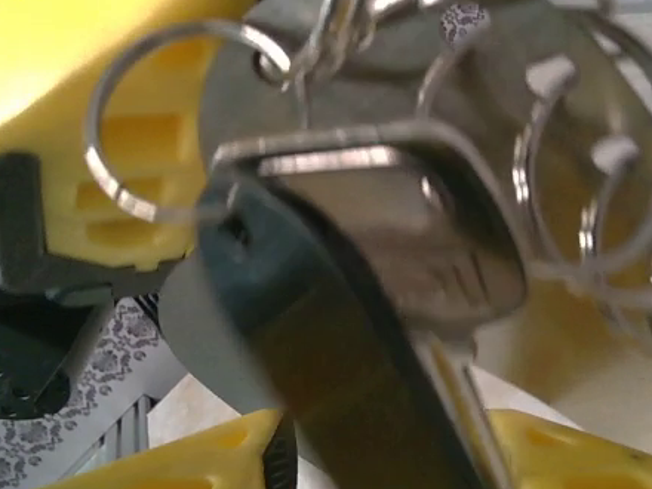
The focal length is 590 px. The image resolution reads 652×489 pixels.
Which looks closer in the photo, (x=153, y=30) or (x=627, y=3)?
(x=153, y=30)

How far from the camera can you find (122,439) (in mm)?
739

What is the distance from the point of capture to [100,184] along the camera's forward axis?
68mm

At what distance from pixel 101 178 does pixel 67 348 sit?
16.6 cm

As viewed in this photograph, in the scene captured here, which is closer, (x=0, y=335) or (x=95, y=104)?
(x=95, y=104)

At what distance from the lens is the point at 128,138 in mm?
64

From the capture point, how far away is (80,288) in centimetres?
9.4

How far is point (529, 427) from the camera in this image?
81 mm

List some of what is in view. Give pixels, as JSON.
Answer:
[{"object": "key", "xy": [354, 270]}, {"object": "keyring", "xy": [636, 168]}]

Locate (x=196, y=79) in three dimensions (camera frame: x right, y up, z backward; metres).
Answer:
(-0.013, 0.016, -0.057)

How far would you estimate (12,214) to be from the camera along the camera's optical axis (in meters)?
0.070

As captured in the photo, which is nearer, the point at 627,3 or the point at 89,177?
the point at 89,177

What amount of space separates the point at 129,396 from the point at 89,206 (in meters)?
0.764

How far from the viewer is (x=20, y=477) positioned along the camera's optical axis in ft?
2.511

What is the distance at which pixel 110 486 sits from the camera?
0.239ft

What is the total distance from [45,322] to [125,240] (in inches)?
5.82

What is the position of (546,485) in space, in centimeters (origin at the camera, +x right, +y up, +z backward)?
(2.5, -2.8, -6.6)
